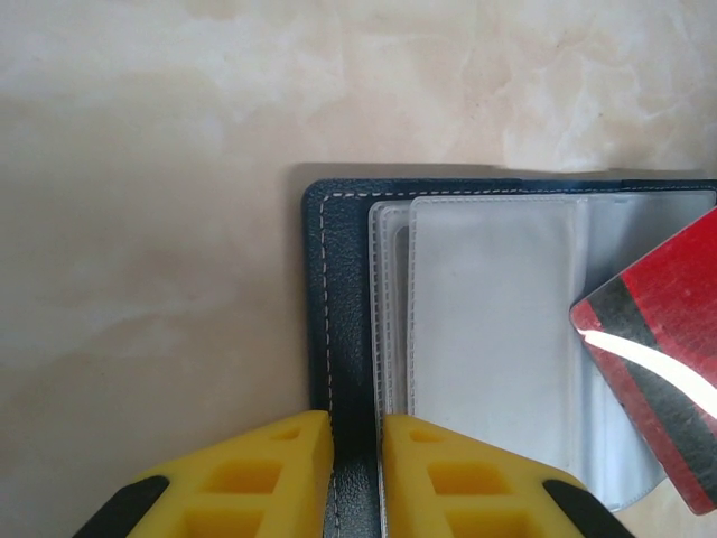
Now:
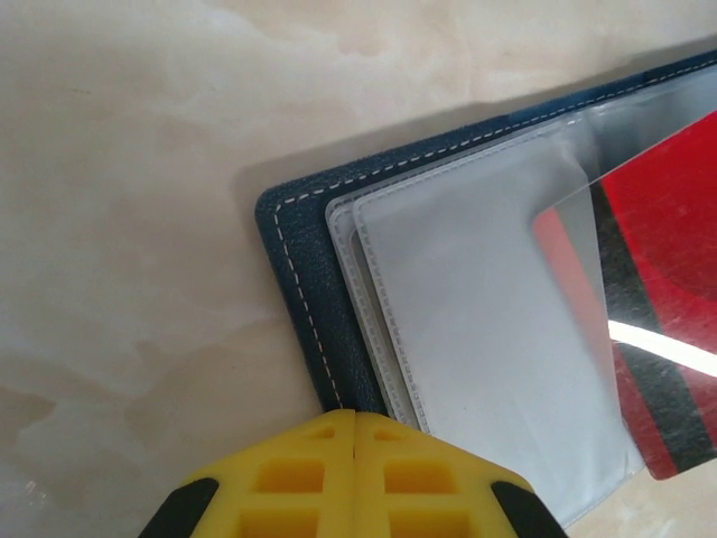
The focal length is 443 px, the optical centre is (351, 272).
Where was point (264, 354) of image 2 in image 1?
[139, 356]
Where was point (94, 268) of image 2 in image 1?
out of view
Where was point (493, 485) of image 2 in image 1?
on the gripper
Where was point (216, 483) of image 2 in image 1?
on the gripper
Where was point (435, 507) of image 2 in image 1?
on the gripper
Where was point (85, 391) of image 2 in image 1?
out of view
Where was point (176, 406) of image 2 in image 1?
[35, 426]
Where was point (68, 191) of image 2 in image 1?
out of view
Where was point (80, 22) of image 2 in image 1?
out of view
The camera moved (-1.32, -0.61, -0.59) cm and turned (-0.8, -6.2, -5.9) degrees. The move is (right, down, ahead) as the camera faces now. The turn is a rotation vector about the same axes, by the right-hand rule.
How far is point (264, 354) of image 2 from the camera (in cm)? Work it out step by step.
Match in image 1: (139, 356)
Lens distortion: small
Without the rotation = (139, 356) rotated by (0.8, 6.2, 5.9) degrees = (189, 327)
Disparity in x = 189 - 264 = -75 px
Pixels from centre = 189 - 351 = -162 px
Depth = (focal length * move right - pixels from centre * move ahead) / disparity = (443 * (-1.32) - (-162) * (-0.59)) / (-75) = (-584.76 - 95.58) / (-75) = -680.34 / (-75) = 9.1 cm
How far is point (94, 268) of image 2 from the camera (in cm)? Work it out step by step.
Match in image 1: out of view, so can't triangulate
Estimated depth ≈ 7.6 cm
